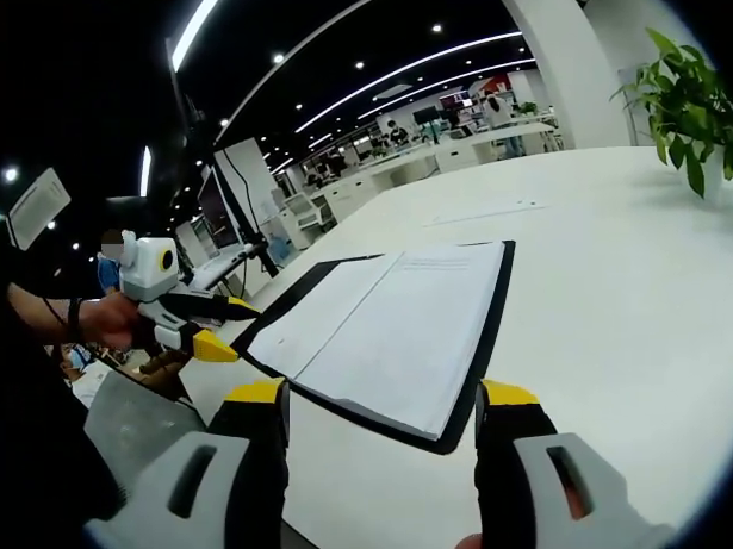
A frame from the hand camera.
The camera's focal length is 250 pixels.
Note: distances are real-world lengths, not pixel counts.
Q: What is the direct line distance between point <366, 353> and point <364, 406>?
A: 0.075 m
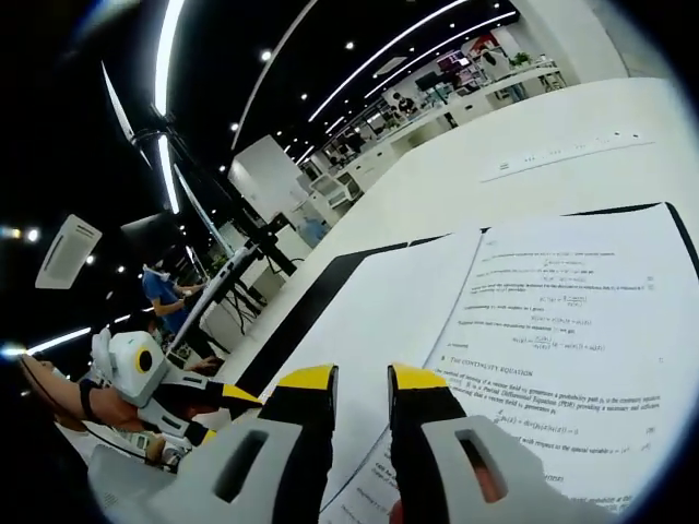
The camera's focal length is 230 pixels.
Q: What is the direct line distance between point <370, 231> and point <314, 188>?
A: 3.092 m
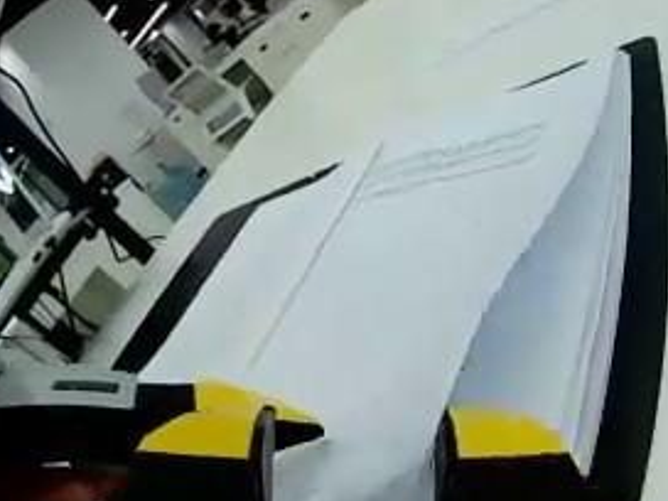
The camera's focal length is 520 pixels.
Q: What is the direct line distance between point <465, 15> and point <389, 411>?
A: 0.441 m
